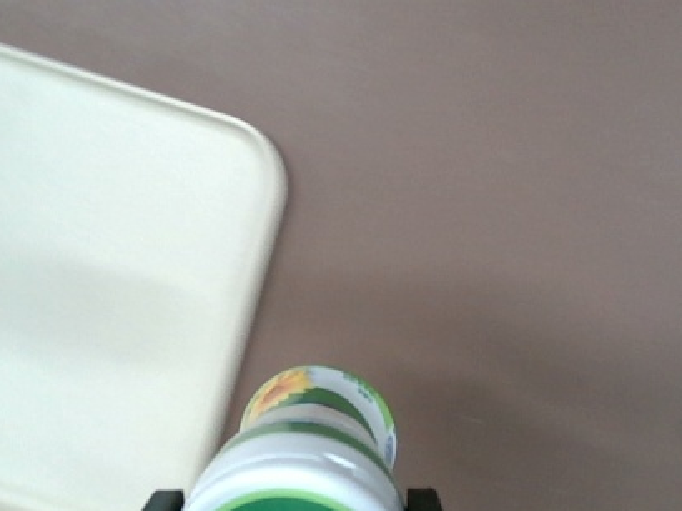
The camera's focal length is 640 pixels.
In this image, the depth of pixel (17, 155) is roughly 34.9 centimeters.
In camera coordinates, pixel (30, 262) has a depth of 35.7 centimeters.
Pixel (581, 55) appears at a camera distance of 32.8 centimeters.
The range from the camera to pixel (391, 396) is 35.9 centimeters.
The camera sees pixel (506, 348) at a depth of 35.2 centimeters.
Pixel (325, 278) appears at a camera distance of 35.2 centimeters.
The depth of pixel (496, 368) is 35.4 centimeters.
